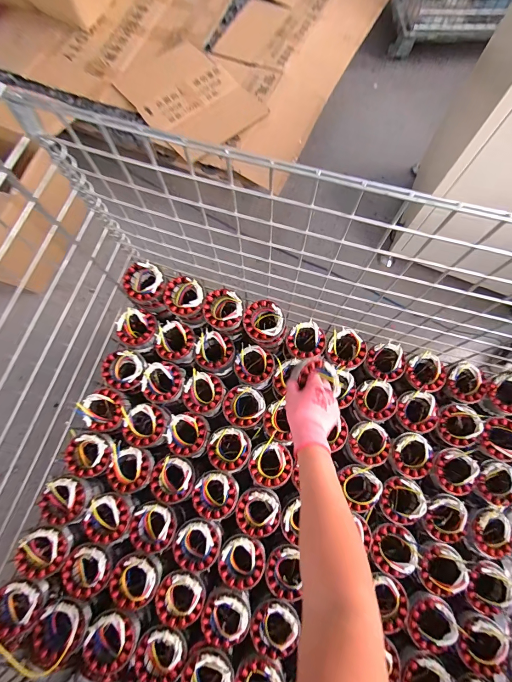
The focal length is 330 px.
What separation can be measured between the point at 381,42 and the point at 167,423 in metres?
1.864

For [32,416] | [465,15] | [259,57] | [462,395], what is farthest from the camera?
[465,15]

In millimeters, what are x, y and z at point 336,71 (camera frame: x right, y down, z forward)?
(294, -974, 1189)

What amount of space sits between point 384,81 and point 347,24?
0.287 m

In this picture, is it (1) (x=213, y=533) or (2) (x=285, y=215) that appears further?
(2) (x=285, y=215)

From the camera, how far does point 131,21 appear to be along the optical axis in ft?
4.008

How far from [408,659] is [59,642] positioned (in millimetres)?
617

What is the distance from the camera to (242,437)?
2.125 feet

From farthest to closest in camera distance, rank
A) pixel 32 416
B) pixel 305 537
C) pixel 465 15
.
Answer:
1. pixel 465 15
2. pixel 32 416
3. pixel 305 537

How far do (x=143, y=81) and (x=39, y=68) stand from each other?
36.5 cm

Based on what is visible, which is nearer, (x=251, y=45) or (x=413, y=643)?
(x=413, y=643)

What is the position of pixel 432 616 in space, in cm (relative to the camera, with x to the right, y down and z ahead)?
(35.0, 54.6, 62.6)

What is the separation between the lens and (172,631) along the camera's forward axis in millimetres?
569

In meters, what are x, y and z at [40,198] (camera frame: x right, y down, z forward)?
(-0.286, -0.189, 0.449)

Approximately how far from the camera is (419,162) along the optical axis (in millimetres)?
1283

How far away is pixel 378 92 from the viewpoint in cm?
143.0

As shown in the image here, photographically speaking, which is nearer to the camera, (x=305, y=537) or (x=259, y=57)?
(x=305, y=537)

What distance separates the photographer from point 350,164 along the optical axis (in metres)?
1.348

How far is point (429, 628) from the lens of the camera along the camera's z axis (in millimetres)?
620

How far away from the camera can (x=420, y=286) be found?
0.491m

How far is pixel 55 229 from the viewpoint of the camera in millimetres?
487

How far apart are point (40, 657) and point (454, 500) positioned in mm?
787

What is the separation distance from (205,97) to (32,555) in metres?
1.331
